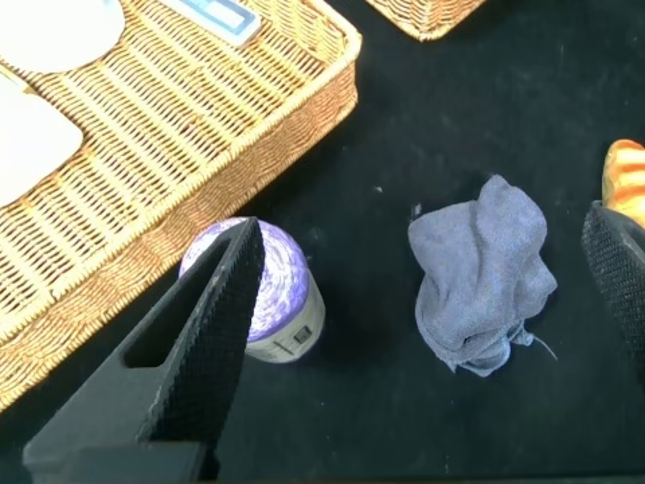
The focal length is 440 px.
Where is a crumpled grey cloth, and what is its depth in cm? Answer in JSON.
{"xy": [484, 289], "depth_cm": 26.8}
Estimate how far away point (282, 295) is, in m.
0.21
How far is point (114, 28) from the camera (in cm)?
37.1
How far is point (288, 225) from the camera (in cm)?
33.4
